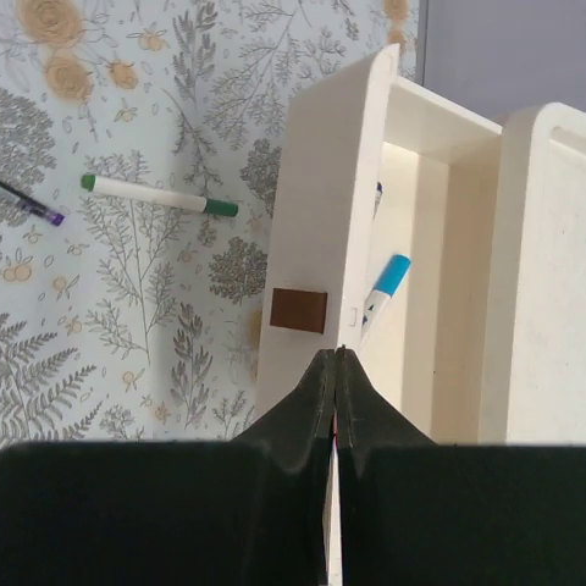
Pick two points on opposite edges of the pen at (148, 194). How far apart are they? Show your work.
Real size: about 12.5 cm
Endpoints: (80, 181), (237, 212)
Apparent size = sqrt((237 - 80)^2 + (212 - 181)^2) = 160 px
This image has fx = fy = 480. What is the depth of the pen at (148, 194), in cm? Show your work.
Depth = focal length * real size / apparent size = 480 * 12.5 / 160 = 37.5 cm
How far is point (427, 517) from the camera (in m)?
0.031
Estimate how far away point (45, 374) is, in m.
0.344
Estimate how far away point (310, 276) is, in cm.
24.4
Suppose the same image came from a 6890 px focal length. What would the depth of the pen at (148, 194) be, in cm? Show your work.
Depth = focal length * real size / apparent size = 6890 * 12.5 / 160 = 538.3 cm
